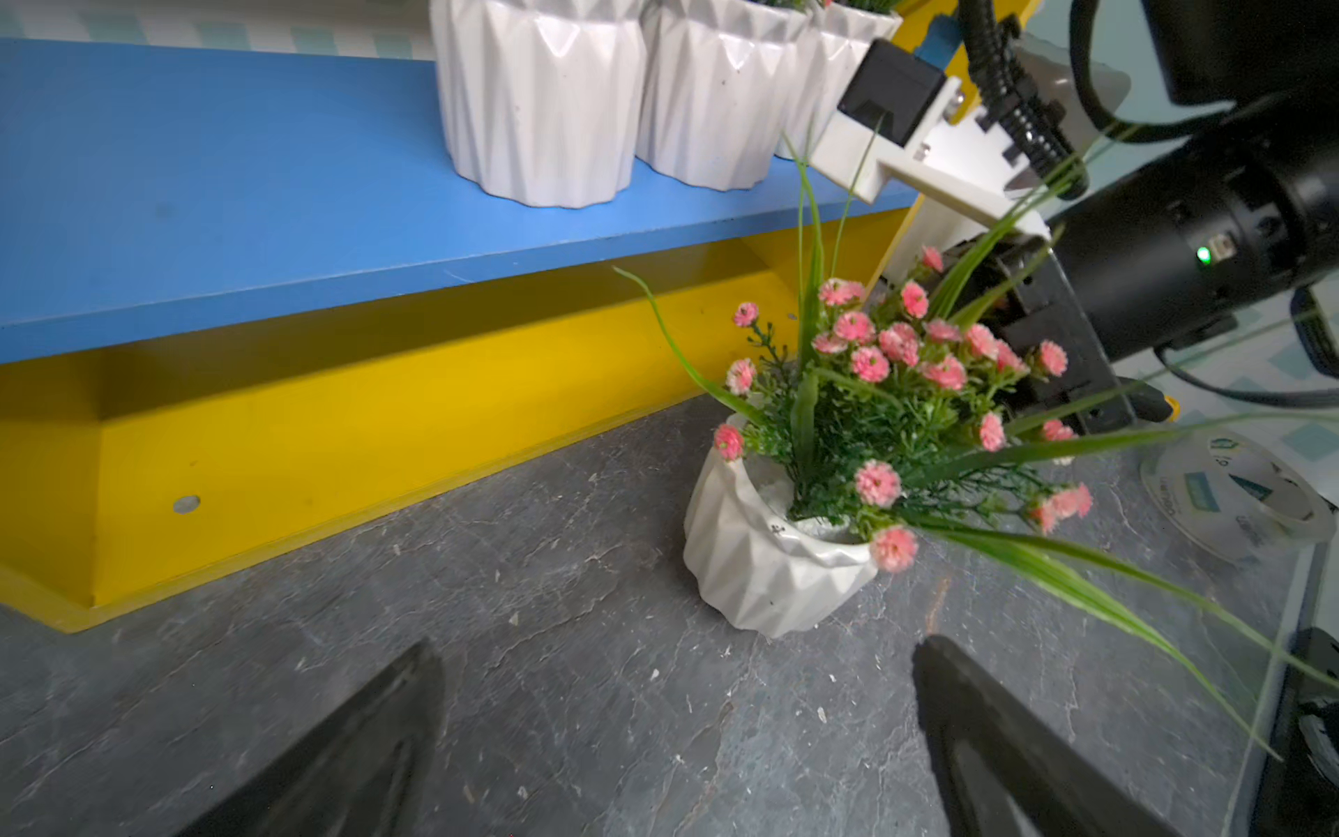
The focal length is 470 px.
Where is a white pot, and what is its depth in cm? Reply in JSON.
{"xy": [541, 65], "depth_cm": 17.6}
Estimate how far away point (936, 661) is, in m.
0.084
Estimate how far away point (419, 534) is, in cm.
25.0
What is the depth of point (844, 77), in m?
0.285
